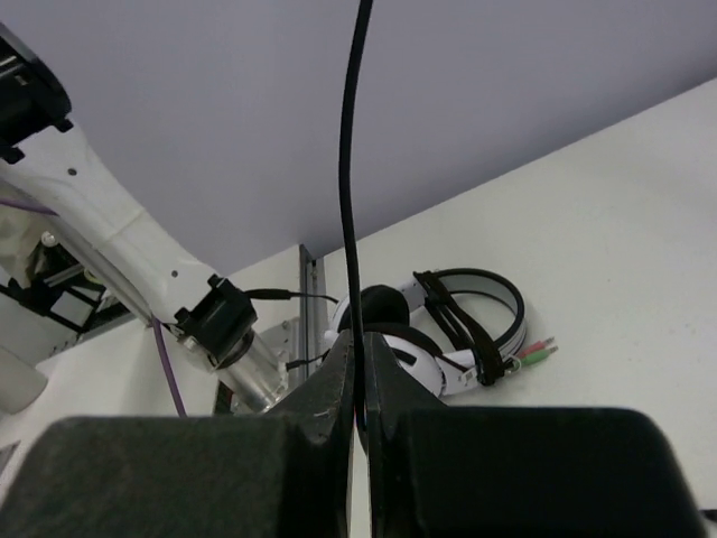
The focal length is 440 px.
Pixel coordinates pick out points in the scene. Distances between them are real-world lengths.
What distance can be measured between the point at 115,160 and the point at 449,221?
49.9cm

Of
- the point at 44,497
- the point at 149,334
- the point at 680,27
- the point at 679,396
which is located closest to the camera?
the point at 44,497

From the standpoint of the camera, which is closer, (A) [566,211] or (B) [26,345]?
(A) [566,211]

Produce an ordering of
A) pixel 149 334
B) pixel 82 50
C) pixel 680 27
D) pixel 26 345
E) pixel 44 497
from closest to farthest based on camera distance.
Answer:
1. pixel 44 497
2. pixel 82 50
3. pixel 680 27
4. pixel 149 334
5. pixel 26 345

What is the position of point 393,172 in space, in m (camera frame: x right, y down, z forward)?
(0.047, -0.159, 0.702)

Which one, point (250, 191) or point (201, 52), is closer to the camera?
point (201, 52)

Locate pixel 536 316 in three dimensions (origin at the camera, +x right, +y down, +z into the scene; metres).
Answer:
(0.180, 0.046, 0.459)

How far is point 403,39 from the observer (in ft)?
1.94

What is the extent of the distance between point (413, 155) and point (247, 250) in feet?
1.06

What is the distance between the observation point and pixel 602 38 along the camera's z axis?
0.62m

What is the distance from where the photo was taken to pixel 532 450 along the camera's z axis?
3.2cm

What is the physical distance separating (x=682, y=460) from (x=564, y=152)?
0.71 meters

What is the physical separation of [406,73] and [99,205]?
43.5 centimetres

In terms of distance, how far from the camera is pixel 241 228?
73.2cm

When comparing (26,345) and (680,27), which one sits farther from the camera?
(26,345)

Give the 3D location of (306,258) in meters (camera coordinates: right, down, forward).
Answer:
(-0.100, -0.024, 0.768)

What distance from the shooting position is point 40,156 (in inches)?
13.79

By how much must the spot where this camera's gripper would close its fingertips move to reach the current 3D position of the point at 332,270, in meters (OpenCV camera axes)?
(-0.048, -0.026, 0.545)

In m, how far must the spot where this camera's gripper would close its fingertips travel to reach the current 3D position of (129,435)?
0.12

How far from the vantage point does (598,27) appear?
0.62 m

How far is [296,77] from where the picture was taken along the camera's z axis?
23.73 inches

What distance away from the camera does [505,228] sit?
58.4 cm

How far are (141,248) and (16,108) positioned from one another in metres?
0.14

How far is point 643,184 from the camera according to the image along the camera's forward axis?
0.53 metres

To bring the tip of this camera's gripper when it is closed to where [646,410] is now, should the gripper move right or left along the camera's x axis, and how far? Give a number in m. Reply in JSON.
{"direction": "right", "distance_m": 0.227}

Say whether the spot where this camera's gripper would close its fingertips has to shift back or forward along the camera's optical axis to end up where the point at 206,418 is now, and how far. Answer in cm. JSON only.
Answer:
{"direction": "back", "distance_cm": 11.4}

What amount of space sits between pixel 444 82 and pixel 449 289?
1.029ft
